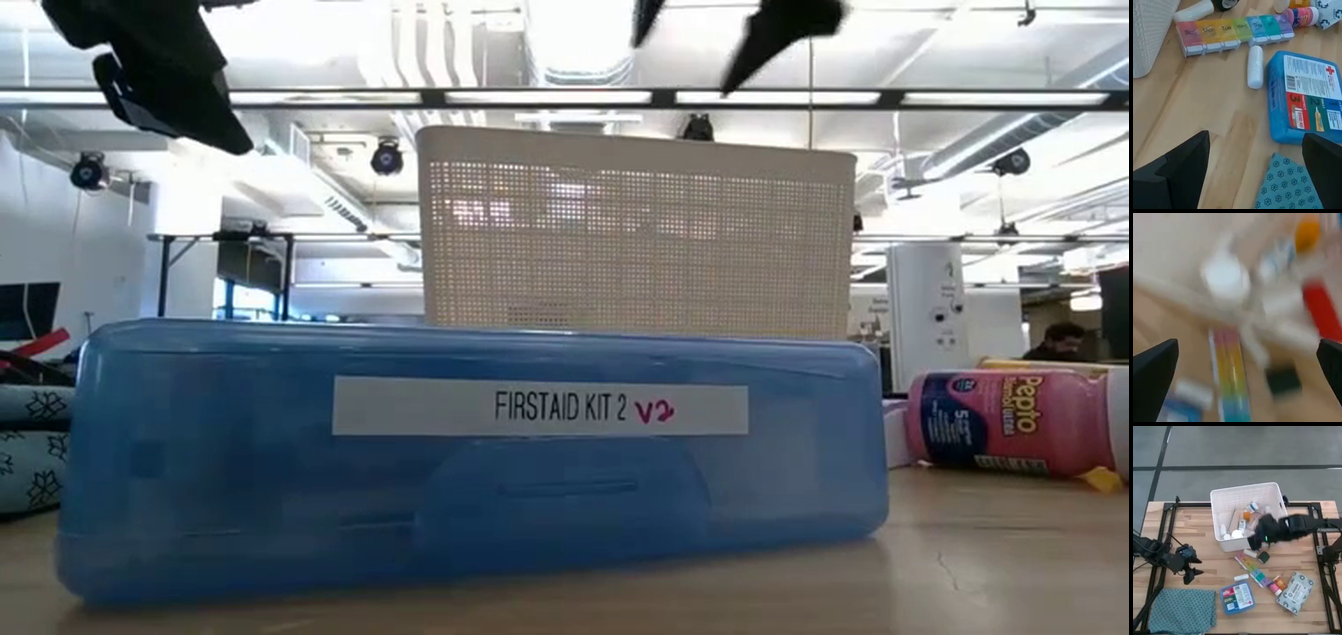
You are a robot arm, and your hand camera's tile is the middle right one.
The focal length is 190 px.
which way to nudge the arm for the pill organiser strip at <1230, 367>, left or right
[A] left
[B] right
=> A
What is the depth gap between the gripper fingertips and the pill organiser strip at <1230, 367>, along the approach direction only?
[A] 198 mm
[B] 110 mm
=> A
